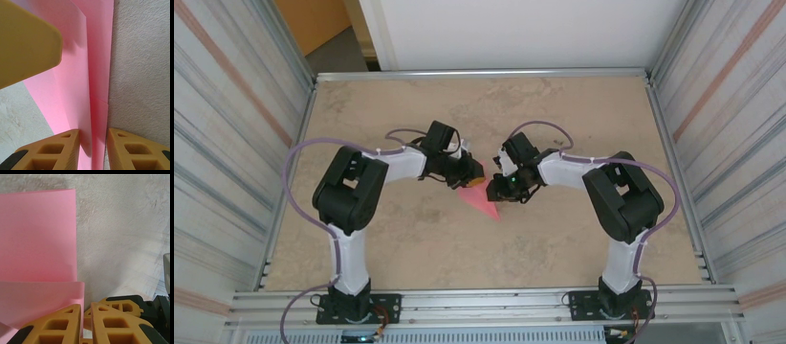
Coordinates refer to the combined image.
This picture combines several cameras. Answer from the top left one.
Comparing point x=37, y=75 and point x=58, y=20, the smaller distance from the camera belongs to point x=58, y=20.
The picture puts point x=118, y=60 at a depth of 3 inches.
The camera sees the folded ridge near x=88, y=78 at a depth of 3 inches.
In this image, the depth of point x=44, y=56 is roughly 2 inches.
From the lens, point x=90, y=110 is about 4 inches away.
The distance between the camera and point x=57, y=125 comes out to 5 inches.
